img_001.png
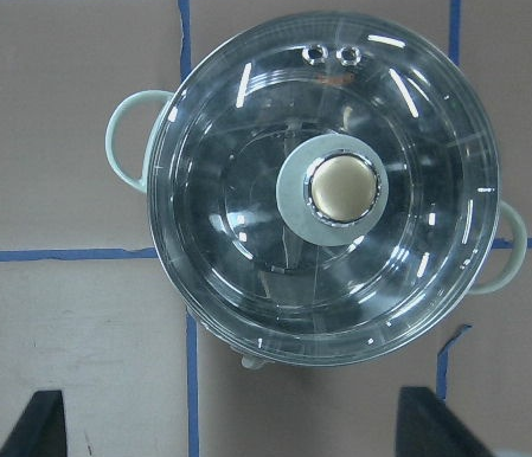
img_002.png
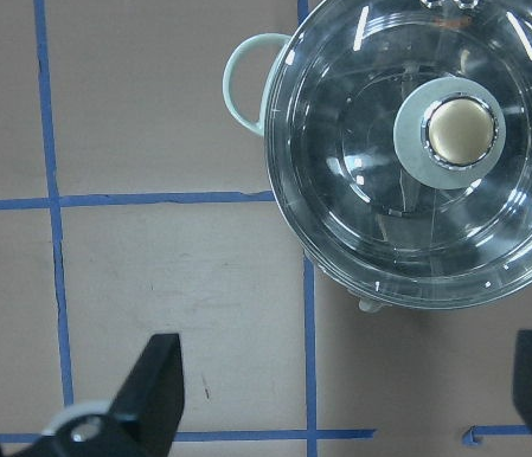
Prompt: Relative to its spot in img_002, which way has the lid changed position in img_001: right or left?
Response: left

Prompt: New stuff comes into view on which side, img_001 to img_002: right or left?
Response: left

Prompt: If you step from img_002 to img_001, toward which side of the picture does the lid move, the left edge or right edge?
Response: left edge

